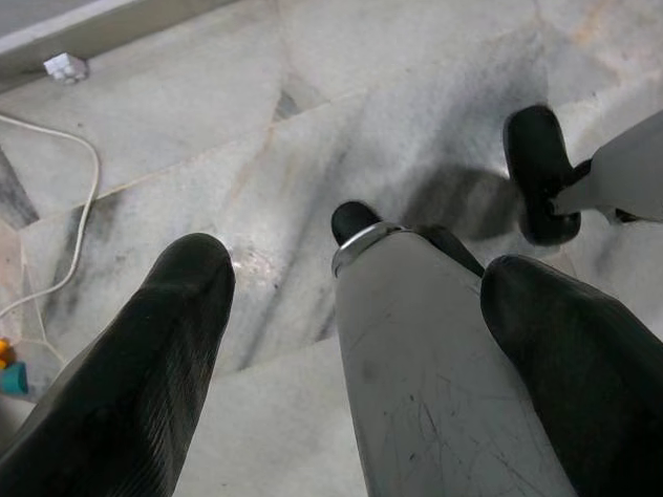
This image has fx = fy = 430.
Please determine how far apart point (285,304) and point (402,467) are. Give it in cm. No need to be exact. 52 cm
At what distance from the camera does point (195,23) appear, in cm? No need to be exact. 56 cm
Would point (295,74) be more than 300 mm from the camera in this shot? yes
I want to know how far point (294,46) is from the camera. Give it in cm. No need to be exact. 57 cm
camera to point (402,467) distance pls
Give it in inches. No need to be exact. 4 in
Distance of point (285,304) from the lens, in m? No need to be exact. 0.62 m
